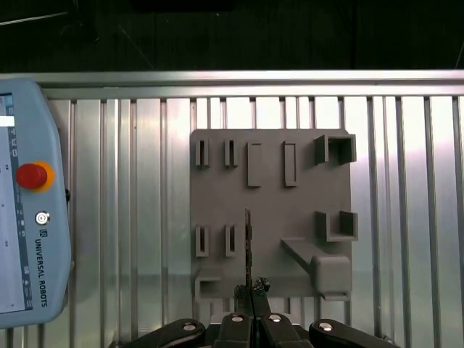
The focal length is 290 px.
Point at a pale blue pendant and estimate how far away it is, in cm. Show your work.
Position in the image: (27, 217)
Opposite edges: (35, 83), (35, 323)
Apparent size = 323 − 83 = 240 px
Physical size ≈ 28.7 cm
Depth = focal length × physical size / apparent size = 290 × 28.7 / 240 = 34.7 cm
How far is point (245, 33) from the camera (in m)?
1.187
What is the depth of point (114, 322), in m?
0.367
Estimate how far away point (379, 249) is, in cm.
37.7
